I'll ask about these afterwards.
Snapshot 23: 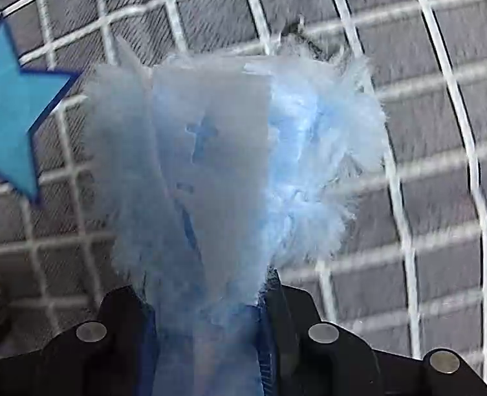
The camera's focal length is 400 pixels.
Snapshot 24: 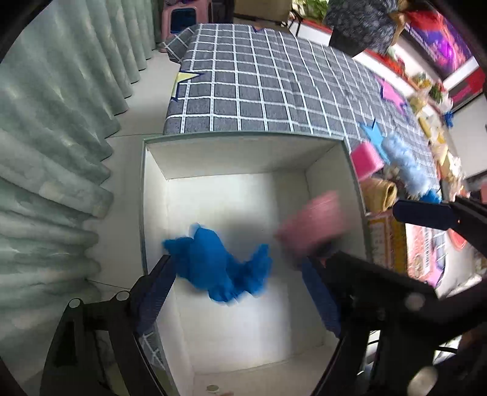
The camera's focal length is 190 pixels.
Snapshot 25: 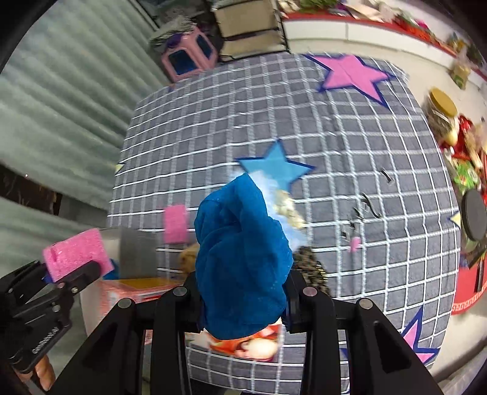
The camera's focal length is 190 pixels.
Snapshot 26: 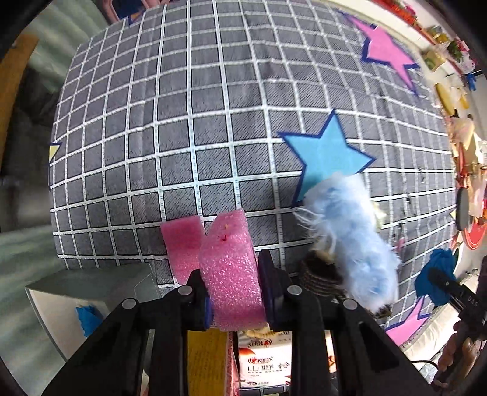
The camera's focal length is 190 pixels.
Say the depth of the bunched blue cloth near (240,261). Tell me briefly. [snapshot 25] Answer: Depth: 7.4 centimetres.
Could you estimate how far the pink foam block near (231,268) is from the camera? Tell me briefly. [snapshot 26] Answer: Estimated at 7.5 centimetres.
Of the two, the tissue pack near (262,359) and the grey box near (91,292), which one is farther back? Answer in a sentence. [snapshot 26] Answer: The tissue pack, it's more distant.
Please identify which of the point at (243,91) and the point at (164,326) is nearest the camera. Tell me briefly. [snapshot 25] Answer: Going with the point at (164,326).
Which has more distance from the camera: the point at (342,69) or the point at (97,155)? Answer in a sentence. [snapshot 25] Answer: The more distant is the point at (97,155).
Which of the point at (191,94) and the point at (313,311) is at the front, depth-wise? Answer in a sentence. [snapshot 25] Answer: The point at (313,311) sits closer.
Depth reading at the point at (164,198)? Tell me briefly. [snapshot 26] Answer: Roughly 19.8 centimetres from the viewpoint.
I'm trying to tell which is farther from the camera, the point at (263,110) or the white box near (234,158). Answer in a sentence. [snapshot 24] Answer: The point at (263,110) is deeper.
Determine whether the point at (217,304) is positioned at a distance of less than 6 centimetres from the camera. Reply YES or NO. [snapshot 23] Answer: NO
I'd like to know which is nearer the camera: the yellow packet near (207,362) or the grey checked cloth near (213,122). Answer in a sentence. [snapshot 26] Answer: I'd say the yellow packet.
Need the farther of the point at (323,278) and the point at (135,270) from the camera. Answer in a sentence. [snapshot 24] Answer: It would be the point at (135,270).
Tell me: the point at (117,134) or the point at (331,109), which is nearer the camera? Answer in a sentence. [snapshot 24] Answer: The point at (331,109) is the nearer one.
